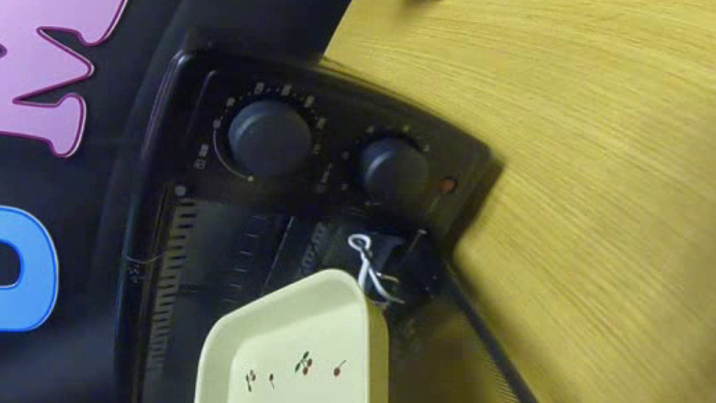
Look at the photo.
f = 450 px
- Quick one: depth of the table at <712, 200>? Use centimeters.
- 15.6cm.
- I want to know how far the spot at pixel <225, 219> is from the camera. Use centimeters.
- 21.3cm.
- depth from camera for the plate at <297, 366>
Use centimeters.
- 19.4cm.
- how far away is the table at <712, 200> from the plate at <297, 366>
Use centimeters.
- 21.1cm.
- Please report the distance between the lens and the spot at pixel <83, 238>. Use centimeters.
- 68.8cm.
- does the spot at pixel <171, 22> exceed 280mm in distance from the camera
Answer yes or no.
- Yes.
